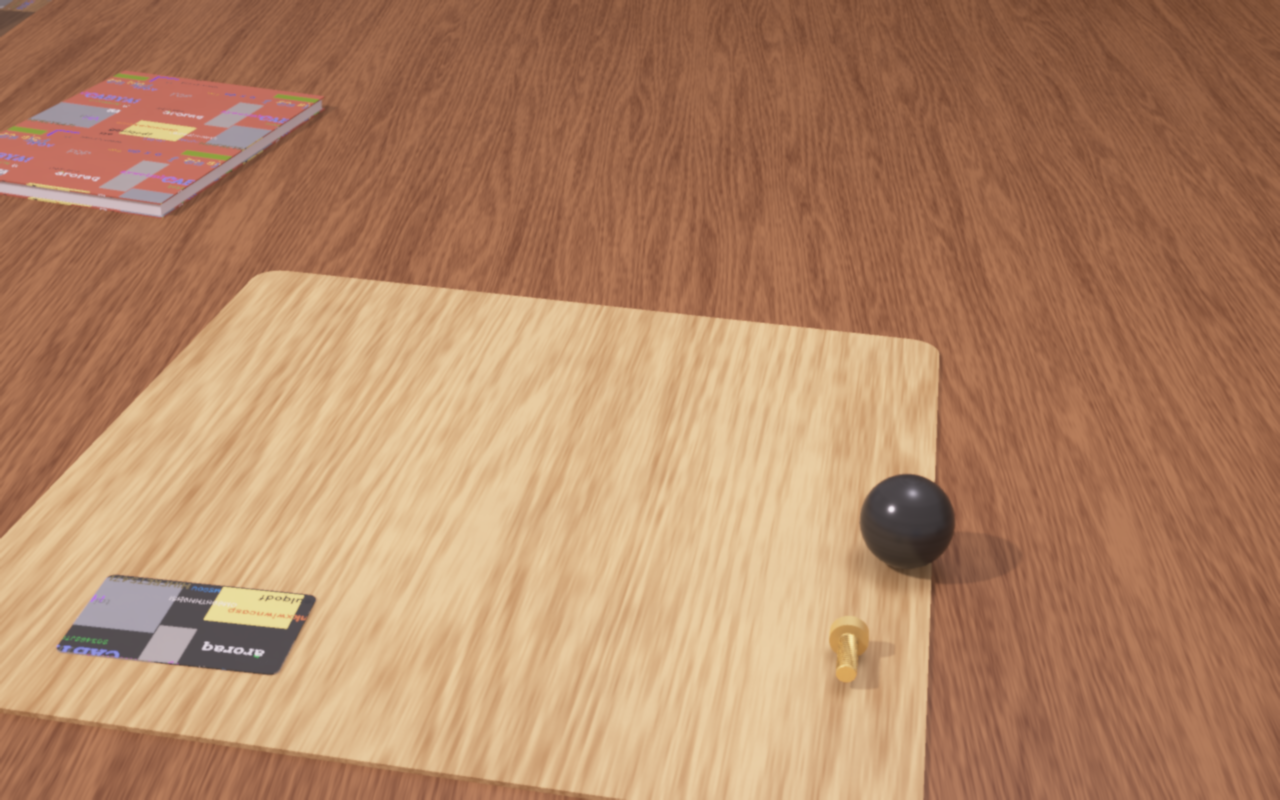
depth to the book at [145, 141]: 114.8cm.
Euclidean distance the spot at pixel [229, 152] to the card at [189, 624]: 53.6cm.
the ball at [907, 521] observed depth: 70.7cm.
